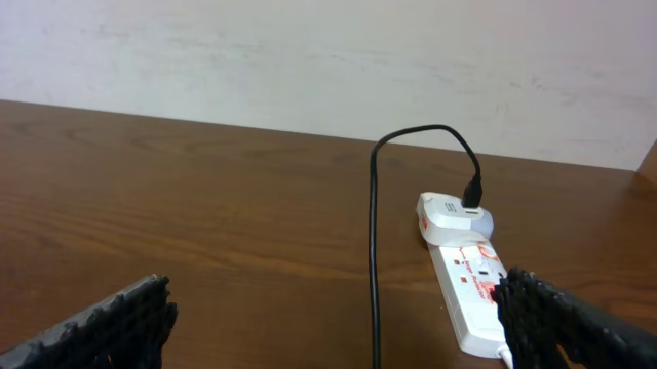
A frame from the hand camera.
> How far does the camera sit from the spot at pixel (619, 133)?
Approximately 596 millimeters.
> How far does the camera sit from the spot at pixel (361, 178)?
Approximately 498 millimeters.
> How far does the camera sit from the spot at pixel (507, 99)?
Approximately 578 millimeters.
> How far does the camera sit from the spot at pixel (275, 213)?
Approximately 409 millimeters.
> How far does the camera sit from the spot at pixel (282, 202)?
Approximately 429 millimeters.
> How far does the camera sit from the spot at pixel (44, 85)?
Approximately 613 millimeters.
